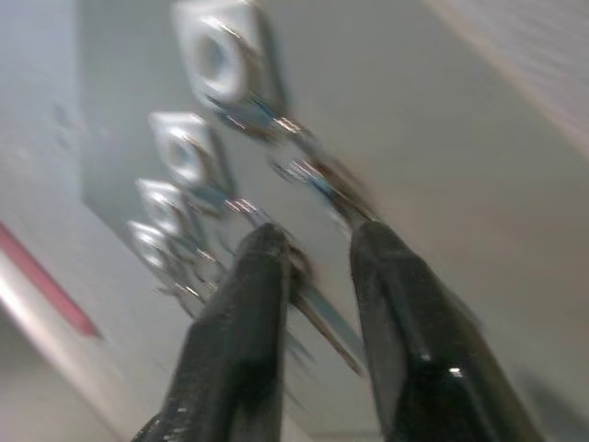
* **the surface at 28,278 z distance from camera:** 69 centimetres.
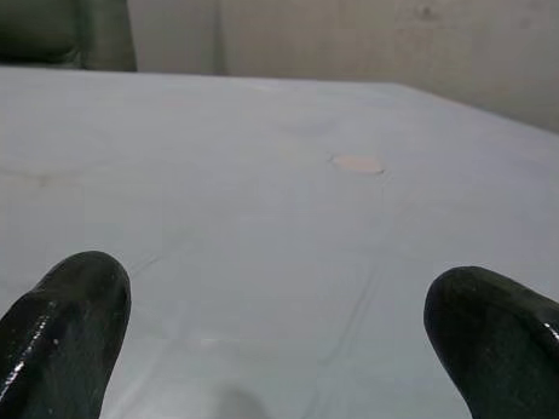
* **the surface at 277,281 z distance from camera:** 25 centimetres.
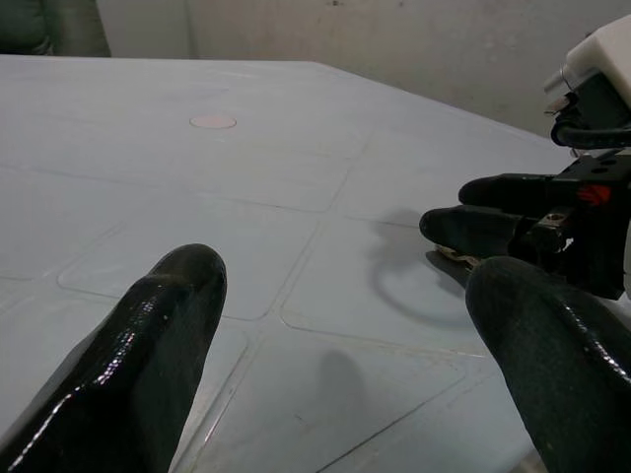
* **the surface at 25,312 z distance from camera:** 17 centimetres.
